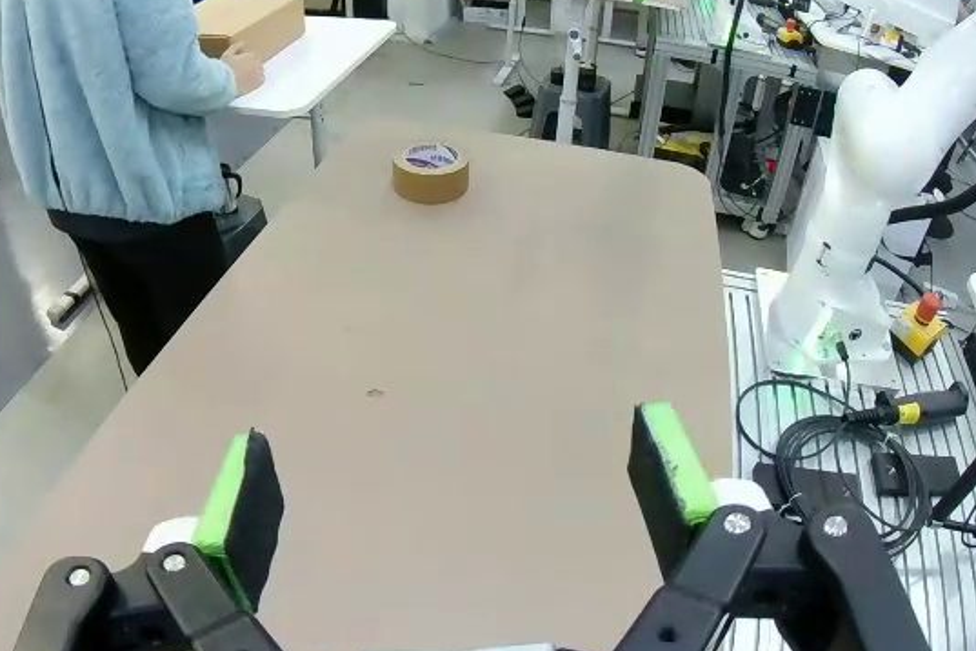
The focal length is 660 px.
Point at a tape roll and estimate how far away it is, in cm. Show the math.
Location: (431, 171)
Edge pixels: (393, 174), (468, 174)
Size in the image = 468 - 393 = 75 px
True size ≈ 10.5 cm
Depth = focal length × true size / size in the image = 660 × 10.5 / 75 = 92.4 cm
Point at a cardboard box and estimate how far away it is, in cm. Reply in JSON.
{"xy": [266, 20], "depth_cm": 137.4}
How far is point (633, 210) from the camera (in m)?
0.91
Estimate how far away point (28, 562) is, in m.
0.46
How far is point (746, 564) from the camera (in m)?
0.08
